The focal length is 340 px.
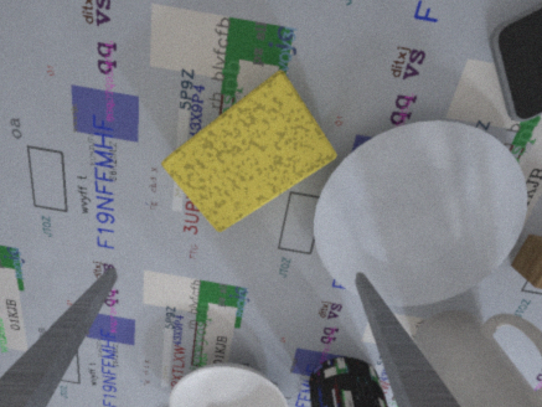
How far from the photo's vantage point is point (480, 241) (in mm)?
291

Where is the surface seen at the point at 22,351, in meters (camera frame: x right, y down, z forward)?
(-0.280, 0.167, 0.370)

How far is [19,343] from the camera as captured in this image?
0.36 metres

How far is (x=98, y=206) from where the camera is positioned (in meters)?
0.30

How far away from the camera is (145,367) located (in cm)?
37.3

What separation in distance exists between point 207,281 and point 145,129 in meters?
0.15

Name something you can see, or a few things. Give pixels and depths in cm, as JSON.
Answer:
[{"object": "sponge", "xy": [249, 153], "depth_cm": 24.2}, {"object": "mug", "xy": [496, 380], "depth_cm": 25.9}, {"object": "bowl", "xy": [228, 406], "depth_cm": 38.7}, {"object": "plate", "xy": [421, 212], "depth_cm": 29.0}]

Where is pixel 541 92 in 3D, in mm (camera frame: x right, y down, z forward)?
(186, -76, 249)

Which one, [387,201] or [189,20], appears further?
[387,201]

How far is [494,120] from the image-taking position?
26.5 cm

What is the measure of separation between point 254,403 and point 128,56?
1.217ft

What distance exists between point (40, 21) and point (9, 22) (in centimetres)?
2.4

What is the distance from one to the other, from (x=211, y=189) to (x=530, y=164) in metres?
0.25

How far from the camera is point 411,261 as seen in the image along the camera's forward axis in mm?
307

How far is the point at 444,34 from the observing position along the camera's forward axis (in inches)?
9.59

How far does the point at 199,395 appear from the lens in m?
0.38
